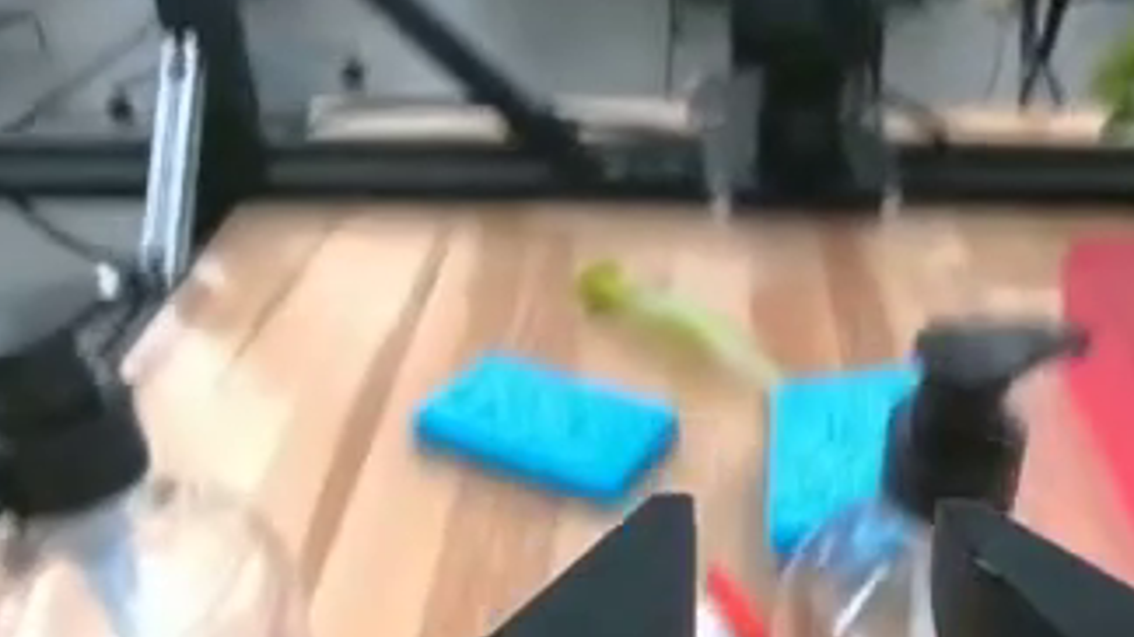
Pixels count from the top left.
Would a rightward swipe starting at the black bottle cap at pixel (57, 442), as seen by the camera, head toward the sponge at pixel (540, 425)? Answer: Yes.
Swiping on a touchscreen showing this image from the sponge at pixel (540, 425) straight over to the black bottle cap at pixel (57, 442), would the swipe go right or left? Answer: Left.
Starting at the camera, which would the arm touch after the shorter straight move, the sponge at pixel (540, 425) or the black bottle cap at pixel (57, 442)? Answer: The black bottle cap.
